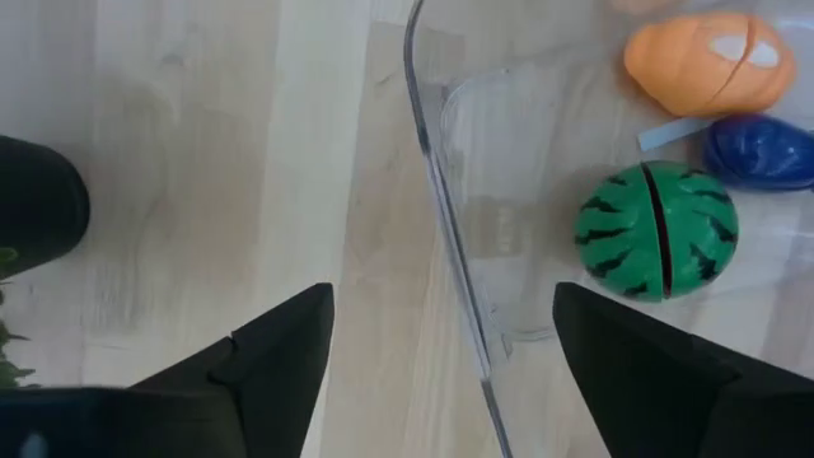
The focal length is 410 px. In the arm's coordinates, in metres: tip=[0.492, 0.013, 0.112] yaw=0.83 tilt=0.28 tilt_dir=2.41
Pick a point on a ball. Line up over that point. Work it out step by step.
Ball: pixel (656, 222)
Where the gripper would land: (430, 254)
Gap right in the picture ≈ 0.087 m
Gap up in the picture ≈ 0.020 m
Picture right, in the arm's axes = (cos(yaw), sin(yaw)) = (cos(0.83), sin(0.83)) = (0.675, 0.738)
Picture up, in the arm's axes = (-sin(yaw), cos(yaw)) = (-0.738, 0.675)
Move = gap right × picture right + gap up × picture up = 0.087 × (0.675, 0.738) + 0.020 × (-0.738, 0.675) = (0.044, 0.078) m
Target = tip + move = (0.492, 0.013) + (0.044, 0.078) = (0.536, 0.091) m
Distance to move = √(0.044² + 0.078²) = 0.090 m
Lined up before the move (within 0.02 m)? 0.090 ≥ 0.02, so no
